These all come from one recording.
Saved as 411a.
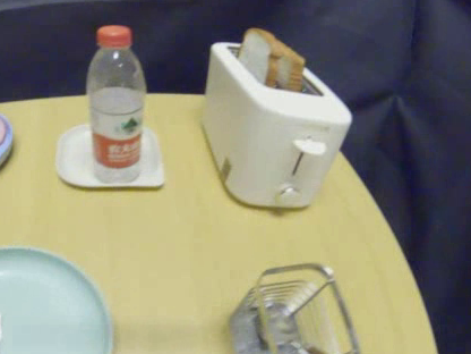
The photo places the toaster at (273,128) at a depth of 40 cm.
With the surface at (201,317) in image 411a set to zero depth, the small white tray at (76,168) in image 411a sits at 13 cm.
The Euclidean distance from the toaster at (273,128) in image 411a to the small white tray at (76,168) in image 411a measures 27 cm.
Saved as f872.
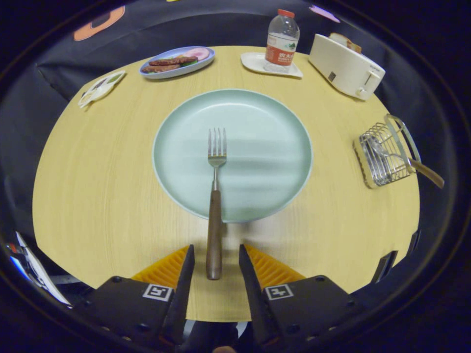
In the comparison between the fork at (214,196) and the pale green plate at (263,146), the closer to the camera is the fork.
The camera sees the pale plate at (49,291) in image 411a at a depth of 30 cm.
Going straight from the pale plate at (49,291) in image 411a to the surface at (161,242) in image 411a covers 14 cm.
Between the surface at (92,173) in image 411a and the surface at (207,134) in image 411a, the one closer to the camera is the surface at (92,173) in image 411a.
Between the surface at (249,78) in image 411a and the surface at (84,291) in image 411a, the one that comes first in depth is the surface at (84,291) in image 411a.
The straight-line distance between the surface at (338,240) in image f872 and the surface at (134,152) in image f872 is 35 cm.
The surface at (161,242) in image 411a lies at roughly 39 cm from the camera.
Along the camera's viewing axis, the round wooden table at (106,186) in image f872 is 19 cm out.
